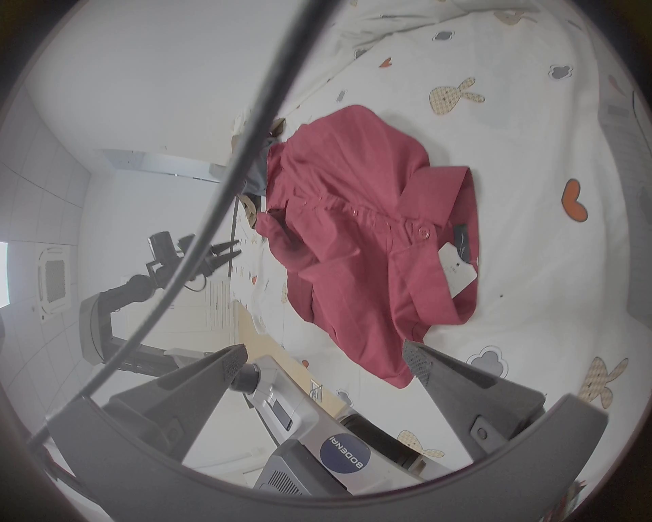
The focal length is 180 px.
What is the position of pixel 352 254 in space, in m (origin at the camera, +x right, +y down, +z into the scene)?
(0.036, -0.009, 0.234)

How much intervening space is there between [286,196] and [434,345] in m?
0.522

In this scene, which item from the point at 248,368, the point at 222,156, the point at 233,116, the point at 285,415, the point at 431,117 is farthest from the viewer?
the point at 222,156

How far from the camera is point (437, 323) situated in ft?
0.496

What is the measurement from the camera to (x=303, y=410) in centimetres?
29.7

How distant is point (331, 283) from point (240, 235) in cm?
97.4

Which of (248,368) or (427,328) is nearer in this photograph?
(427,328)

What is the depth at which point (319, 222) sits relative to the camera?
12.10 inches

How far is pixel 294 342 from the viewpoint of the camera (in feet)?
1.445

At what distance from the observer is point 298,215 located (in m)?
0.373

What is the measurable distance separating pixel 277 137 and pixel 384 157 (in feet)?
2.211

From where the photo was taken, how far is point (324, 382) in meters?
0.336

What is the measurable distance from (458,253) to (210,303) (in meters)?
3.051

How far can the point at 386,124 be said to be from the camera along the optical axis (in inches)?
7.34

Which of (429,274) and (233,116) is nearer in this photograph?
(429,274)

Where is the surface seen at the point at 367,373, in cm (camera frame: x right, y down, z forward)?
(6.8, 18.3, 25.4)

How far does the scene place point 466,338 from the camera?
15.2cm

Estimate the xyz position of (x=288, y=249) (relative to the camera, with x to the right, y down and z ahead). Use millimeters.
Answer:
(-80, -26, 378)

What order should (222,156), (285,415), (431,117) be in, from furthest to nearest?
1. (222,156)
2. (285,415)
3. (431,117)

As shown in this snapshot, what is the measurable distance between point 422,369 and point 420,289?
4.03 inches

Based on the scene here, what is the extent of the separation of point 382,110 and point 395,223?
235 millimetres

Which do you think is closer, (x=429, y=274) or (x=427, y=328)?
(x=429, y=274)

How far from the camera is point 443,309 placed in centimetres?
14.1
